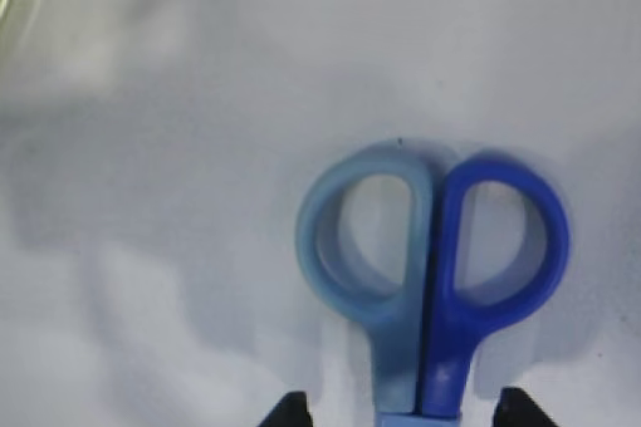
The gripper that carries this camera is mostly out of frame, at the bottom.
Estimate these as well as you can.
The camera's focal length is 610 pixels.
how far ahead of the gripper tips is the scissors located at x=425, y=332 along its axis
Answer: 1.2 centimetres
